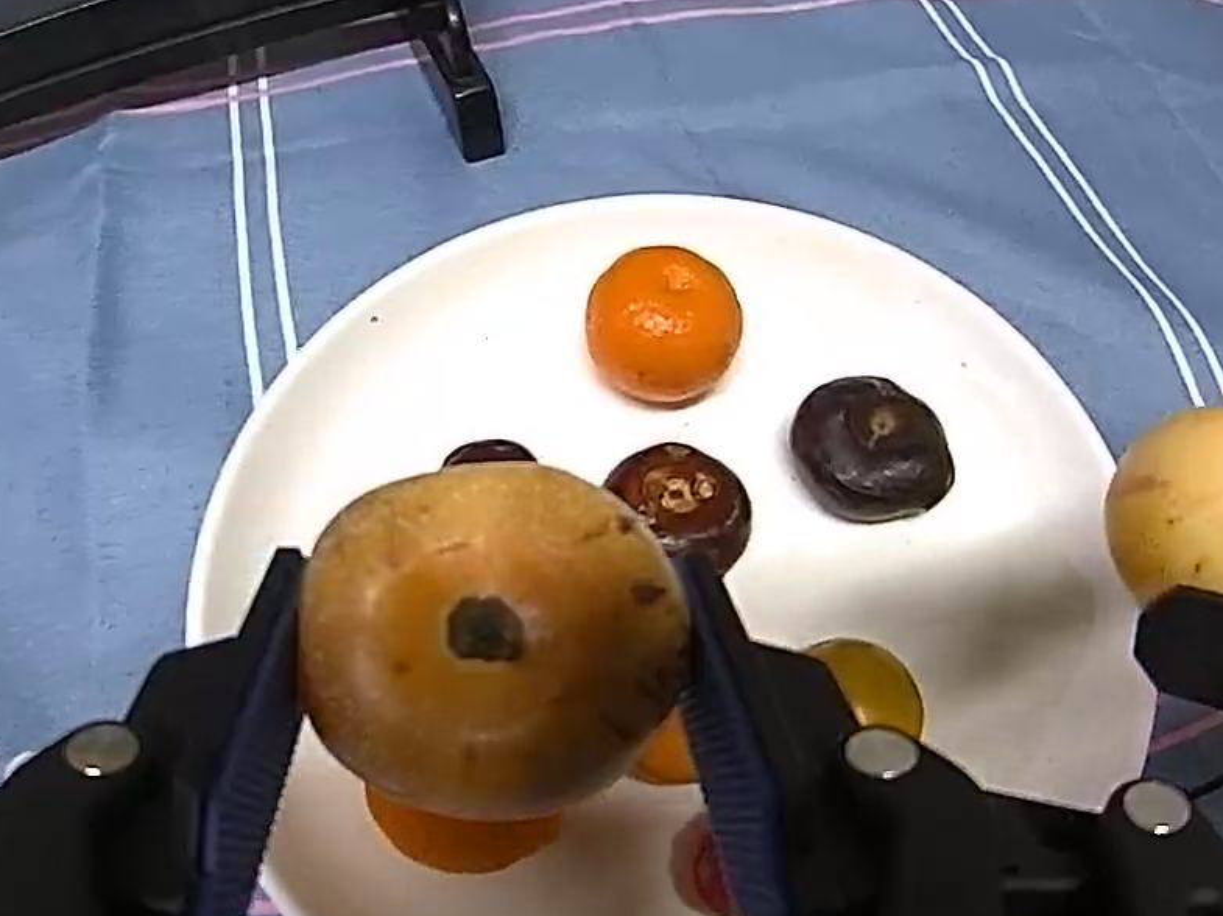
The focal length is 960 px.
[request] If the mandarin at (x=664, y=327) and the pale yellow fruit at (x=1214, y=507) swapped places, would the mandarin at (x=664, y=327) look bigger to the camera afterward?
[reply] yes
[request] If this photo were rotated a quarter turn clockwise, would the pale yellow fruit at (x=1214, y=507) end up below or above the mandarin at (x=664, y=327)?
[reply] below
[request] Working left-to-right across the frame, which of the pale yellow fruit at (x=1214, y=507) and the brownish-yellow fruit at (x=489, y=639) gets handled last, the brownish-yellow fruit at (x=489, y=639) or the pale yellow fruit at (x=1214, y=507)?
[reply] the pale yellow fruit
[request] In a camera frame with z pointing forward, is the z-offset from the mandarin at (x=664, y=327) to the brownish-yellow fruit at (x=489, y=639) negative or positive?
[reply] negative
